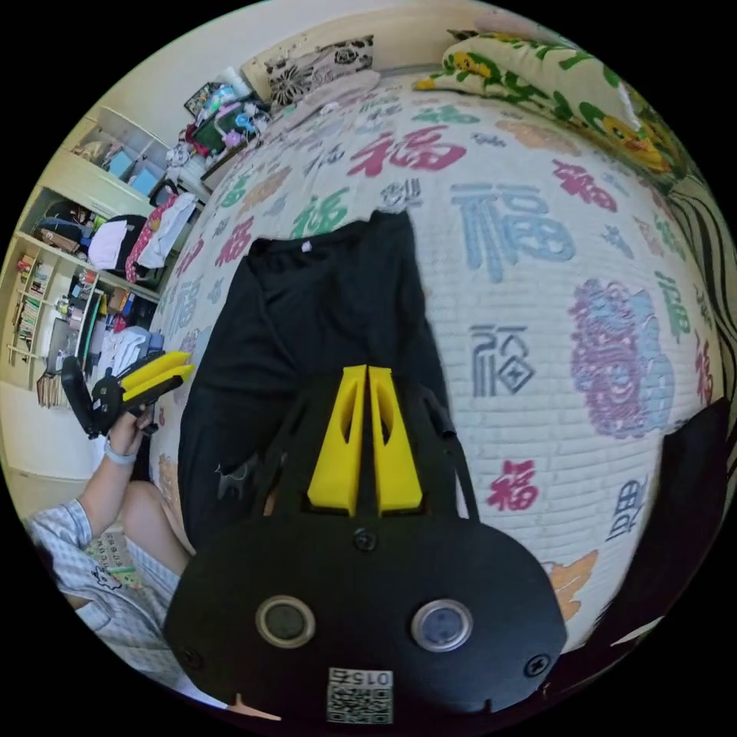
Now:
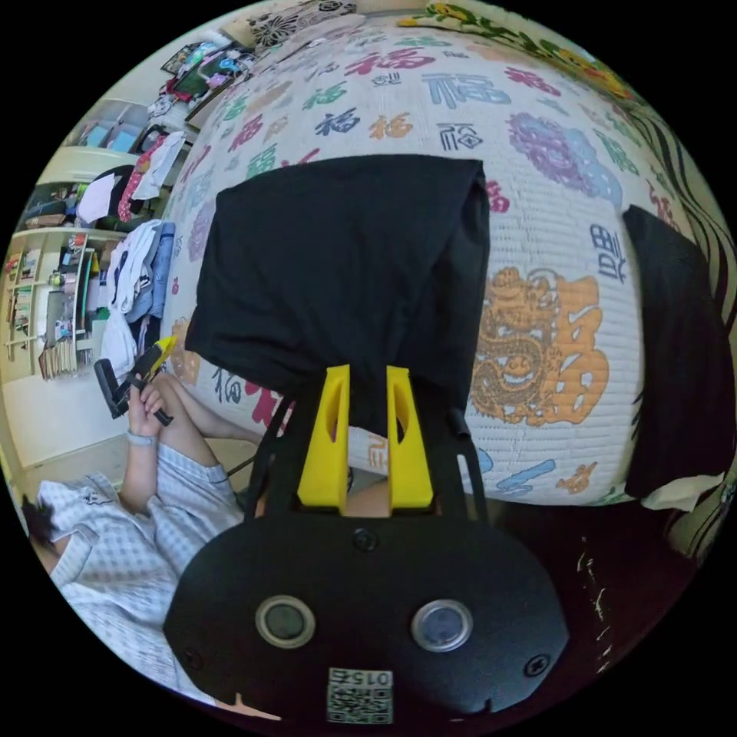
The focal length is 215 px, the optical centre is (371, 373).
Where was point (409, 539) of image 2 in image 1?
on the gripper
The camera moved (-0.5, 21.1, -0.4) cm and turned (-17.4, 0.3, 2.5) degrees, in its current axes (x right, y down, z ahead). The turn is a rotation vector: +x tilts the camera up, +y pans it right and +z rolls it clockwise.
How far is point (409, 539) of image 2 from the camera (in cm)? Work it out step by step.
Same point in image 1: it moves with the camera, so can't triangulate
Depth ~ 4.4 cm
